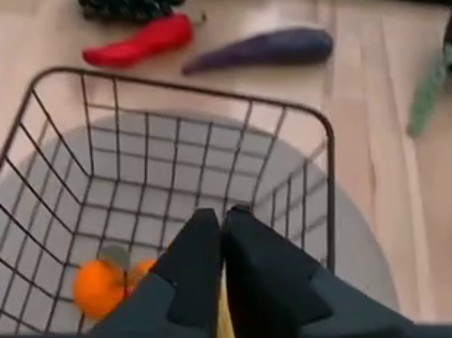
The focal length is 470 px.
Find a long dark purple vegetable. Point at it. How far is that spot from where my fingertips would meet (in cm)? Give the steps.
Where the fingertips would meet: at (228, 233), depth ~ 10.9 cm
Long dark purple vegetable: at (288, 46), depth ~ 51.2 cm
Ahead = object depth - fingertip depth = 51.2 - 10.9 = 40.3 cm
Right of the fingertips ~ 10.5 cm
Down from the fingertips ~ -13.4 cm
Straight-line distance = sqrt(ahead**2 + right**2 + down**2) = sqrt(40.3**2 + 10.5**2 + (-13.4)**2) = 43.7 cm
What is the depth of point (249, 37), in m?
0.519
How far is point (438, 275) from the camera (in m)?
0.417
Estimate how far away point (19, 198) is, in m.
0.414
